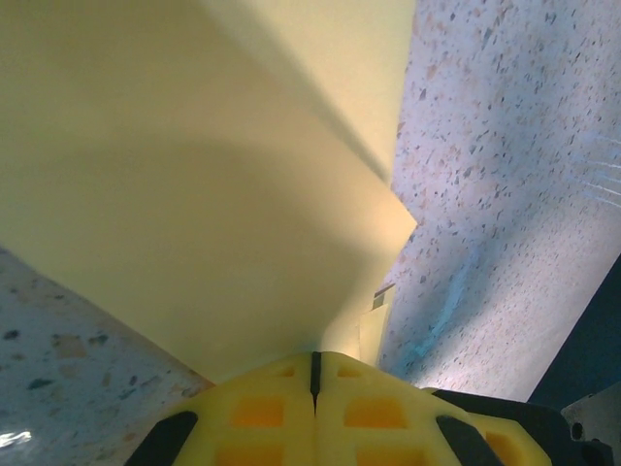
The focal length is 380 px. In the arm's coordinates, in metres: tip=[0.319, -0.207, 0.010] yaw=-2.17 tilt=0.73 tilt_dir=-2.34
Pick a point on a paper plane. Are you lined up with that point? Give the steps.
Paper plane: pixel (195, 194)
Spot straight below the gripper: (307, 363)
Offset right in the image ≈ -0.021 m
Offset up in the image ≈ 0.055 m
Image right, in the arm's axes = (cos(yaw), sin(yaw)) = (cos(-2.17), sin(-2.17)) = (-0.564, -0.826)
Image up, in the arm's axes = (-sin(yaw), cos(yaw)) = (0.826, -0.564)
Move = offset right × image right + offset up × image up = -0.021 × (-0.564, -0.826) + 0.055 × (0.826, -0.564) = (0.057, -0.014) m
Target = tip + move = (0.319, -0.207) + (0.057, -0.014) = (0.376, -0.221) m
Length of the move = √(0.057² + (-0.014)²) = 0.059 m
Lined up (within 0.02 m)? 0.059 ≥ 0.02, so no
